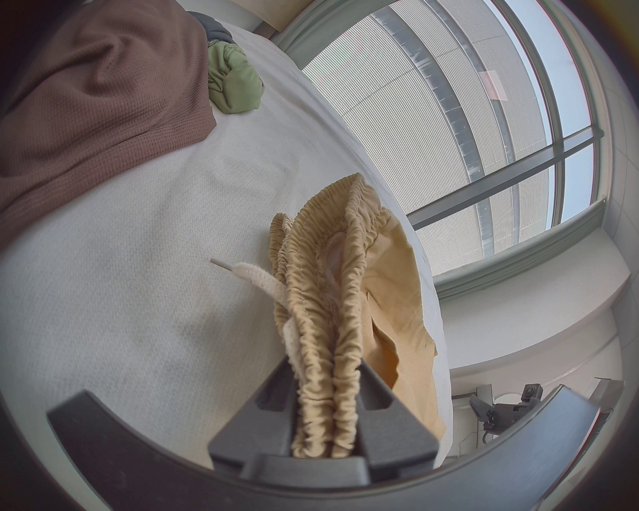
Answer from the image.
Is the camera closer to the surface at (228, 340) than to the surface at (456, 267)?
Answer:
Yes
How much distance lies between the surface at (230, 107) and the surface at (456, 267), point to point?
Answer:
About 2059 mm
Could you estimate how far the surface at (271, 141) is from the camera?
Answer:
About 188 mm
